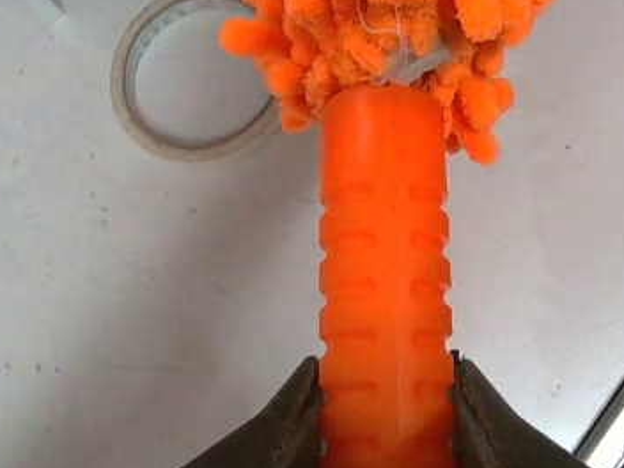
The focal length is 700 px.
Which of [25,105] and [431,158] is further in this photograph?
[25,105]

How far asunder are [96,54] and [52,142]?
0.165ft

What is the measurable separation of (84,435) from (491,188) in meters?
0.219

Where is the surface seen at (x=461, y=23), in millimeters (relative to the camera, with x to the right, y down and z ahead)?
(26, -37, 122)

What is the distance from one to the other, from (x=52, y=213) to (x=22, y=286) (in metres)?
0.038

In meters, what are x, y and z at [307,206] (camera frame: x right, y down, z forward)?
(-0.001, -0.012, 0.331)

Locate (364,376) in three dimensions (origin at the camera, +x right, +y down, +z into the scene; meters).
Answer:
(0.010, 0.026, 0.125)

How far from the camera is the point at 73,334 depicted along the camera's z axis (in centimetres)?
34.1

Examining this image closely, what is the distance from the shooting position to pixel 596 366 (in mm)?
287

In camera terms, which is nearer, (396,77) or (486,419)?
(486,419)

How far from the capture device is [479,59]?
139 millimetres

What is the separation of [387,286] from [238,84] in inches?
9.63

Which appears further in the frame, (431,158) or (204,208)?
(204,208)

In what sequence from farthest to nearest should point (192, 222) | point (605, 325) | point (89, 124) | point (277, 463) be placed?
point (89, 124)
point (192, 222)
point (605, 325)
point (277, 463)

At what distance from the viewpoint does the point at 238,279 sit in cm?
33.0

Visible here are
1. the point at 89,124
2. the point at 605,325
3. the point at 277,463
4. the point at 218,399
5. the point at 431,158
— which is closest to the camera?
the point at 277,463

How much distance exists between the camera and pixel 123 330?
0.336m

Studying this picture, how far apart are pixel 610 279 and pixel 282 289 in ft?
0.486

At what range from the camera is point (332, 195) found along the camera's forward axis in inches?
5.42

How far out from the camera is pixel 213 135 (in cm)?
34.9

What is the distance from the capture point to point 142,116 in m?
0.360

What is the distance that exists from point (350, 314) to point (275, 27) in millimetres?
62

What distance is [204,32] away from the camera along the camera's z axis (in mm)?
364
